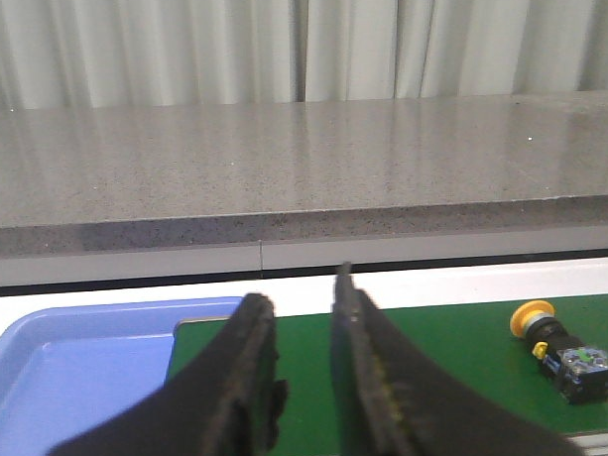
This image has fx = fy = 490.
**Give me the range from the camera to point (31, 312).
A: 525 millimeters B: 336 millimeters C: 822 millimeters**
A

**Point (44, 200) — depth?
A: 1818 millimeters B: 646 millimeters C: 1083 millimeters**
B

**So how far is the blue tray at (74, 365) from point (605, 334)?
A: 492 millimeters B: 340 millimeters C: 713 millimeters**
A

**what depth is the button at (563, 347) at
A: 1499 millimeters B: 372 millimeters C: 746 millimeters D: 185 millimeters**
B

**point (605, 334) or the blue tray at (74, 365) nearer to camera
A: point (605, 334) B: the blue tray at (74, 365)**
A

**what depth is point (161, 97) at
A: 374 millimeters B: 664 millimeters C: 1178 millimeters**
C

